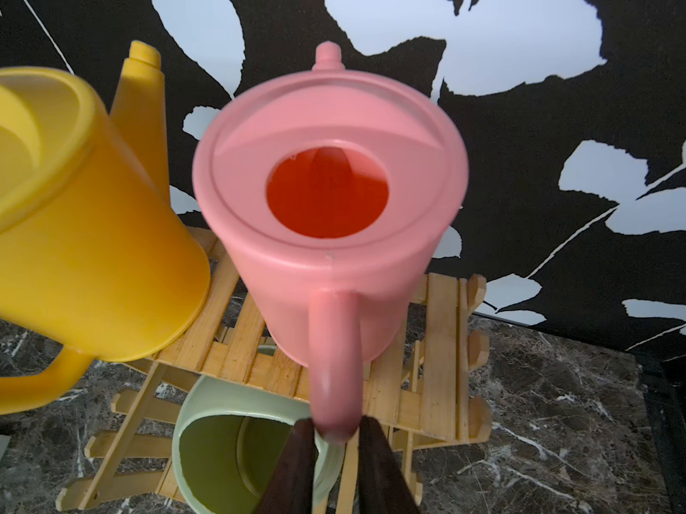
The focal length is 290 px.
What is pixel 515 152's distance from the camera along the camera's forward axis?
0.28m

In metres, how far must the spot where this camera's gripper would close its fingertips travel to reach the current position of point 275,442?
0.29

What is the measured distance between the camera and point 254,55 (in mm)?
268

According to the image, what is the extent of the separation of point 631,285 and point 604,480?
0.24m

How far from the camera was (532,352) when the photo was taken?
474 mm

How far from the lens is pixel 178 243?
169 mm

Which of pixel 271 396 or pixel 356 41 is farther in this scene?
pixel 356 41

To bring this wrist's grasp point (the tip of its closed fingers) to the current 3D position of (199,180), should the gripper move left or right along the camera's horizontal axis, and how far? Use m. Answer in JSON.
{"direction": "left", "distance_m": 0.036}

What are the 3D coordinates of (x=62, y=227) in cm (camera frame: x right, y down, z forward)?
(-10.4, -1.0, 10.3)

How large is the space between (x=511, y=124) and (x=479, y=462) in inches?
15.60

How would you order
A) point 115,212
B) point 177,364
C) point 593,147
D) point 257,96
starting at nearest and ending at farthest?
point 257,96 → point 115,212 → point 177,364 → point 593,147

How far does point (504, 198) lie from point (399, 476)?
32.5 cm

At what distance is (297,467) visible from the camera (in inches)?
2.72

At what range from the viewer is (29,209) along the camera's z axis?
93 mm

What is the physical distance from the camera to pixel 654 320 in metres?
0.42

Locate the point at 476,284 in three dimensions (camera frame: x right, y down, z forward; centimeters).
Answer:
(8.9, 1.8, 19.6)

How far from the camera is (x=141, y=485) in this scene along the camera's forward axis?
12.57 inches

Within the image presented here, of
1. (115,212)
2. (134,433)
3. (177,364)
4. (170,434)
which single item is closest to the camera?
(115,212)

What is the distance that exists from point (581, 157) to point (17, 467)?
75.6 cm

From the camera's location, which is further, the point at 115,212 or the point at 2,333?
the point at 2,333

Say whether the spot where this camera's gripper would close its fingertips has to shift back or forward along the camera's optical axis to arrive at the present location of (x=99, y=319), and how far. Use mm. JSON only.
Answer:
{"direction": "forward", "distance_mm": 45}

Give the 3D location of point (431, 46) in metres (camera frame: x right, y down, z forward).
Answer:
(0.068, -0.152, 0.230)

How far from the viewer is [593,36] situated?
0.20 metres

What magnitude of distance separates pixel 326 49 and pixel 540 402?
0.52 m

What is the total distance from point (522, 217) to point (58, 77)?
39.5 centimetres

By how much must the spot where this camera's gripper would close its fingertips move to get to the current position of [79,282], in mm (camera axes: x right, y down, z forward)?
(-111, -42, 25)

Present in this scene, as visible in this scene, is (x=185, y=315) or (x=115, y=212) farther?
(x=185, y=315)
